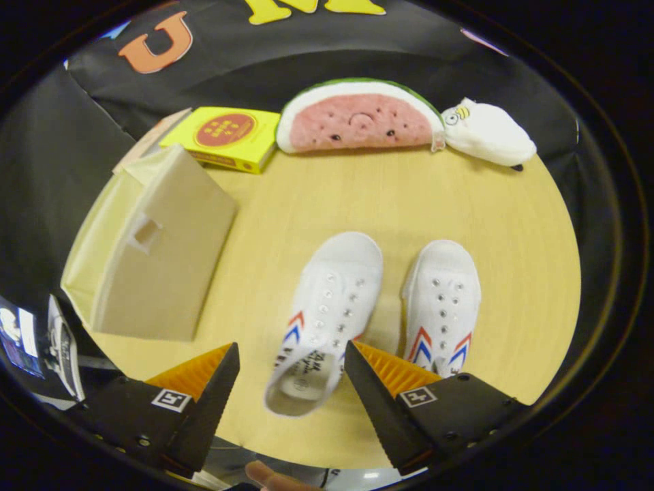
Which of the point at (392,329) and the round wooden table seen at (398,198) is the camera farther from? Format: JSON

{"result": "round wooden table seen at (398,198)"}

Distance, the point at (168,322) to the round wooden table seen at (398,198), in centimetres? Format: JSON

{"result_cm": 37.2}

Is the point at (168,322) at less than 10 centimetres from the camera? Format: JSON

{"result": false}

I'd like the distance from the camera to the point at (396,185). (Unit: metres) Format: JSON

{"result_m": 0.320}

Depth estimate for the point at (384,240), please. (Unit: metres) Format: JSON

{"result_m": 0.280}

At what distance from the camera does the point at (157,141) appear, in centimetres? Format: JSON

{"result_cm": 36.0}

